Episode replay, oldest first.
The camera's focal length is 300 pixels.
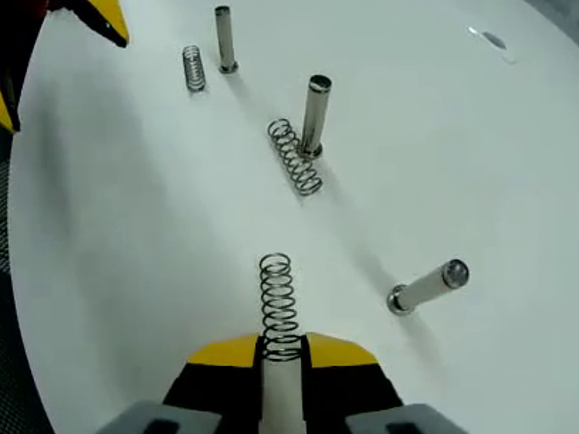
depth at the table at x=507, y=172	196 millimetres
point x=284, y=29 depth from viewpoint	260 millimetres
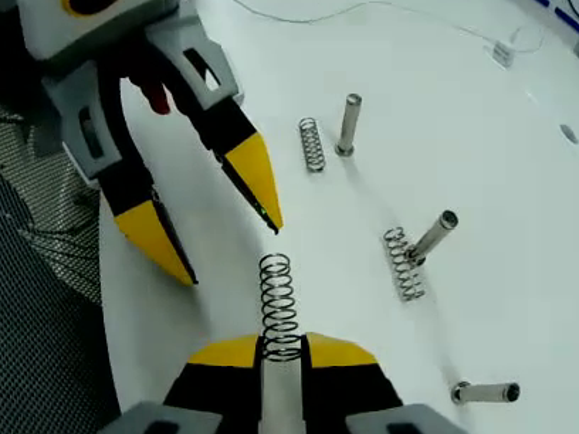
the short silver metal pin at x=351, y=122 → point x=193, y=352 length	201 millimetres
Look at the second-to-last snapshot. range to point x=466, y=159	198 millimetres
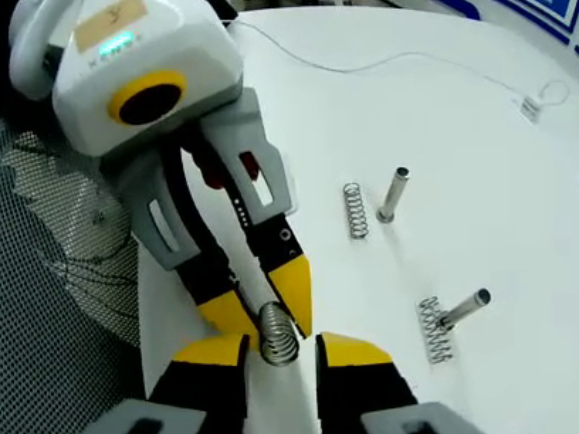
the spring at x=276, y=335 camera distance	121 millimetres
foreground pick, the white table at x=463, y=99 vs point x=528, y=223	point x=528, y=223
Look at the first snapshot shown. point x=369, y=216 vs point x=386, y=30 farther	point x=386, y=30
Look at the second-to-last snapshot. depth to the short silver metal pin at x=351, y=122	220 millimetres
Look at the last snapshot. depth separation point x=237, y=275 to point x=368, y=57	218 millimetres
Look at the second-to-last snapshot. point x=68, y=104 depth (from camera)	108 millimetres
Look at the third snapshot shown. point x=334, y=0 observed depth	1825 millimetres
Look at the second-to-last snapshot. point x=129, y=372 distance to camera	164 millimetres
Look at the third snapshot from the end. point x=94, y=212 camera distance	166 millimetres
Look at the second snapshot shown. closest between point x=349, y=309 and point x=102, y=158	point x=102, y=158
